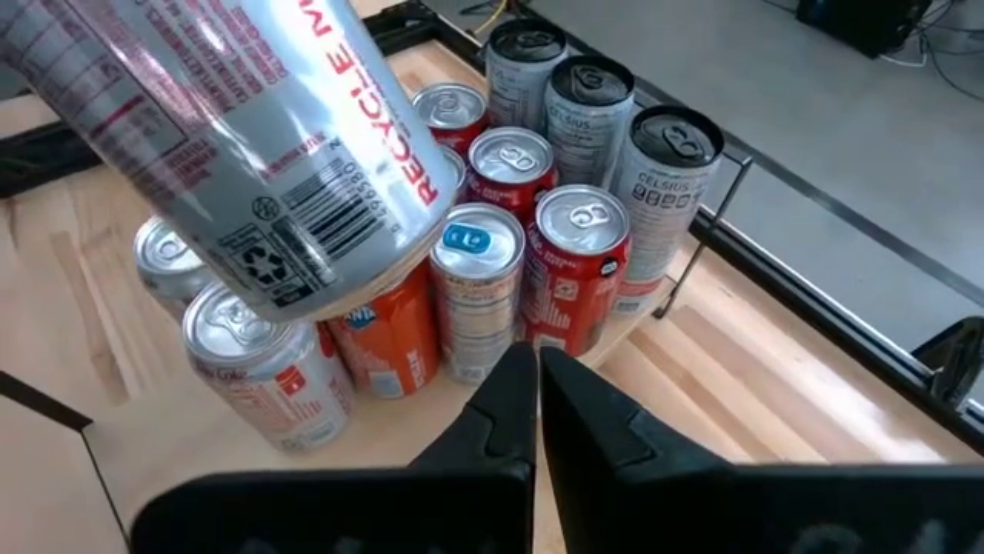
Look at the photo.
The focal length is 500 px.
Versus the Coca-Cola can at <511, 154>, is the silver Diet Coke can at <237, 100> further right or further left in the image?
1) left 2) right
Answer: 1
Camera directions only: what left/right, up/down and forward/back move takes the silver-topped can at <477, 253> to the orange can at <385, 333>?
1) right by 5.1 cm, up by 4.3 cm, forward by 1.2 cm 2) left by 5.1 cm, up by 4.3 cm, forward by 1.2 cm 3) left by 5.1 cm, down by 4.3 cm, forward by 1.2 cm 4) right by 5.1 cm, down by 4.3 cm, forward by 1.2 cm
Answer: 3
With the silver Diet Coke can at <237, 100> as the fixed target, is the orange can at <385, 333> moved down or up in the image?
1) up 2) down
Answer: 1
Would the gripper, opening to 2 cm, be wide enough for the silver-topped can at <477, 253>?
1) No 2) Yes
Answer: 1
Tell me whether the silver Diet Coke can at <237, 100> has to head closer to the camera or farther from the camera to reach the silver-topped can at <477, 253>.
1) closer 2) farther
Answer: 2
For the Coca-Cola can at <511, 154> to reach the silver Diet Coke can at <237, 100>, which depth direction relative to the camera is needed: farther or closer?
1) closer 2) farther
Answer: 1
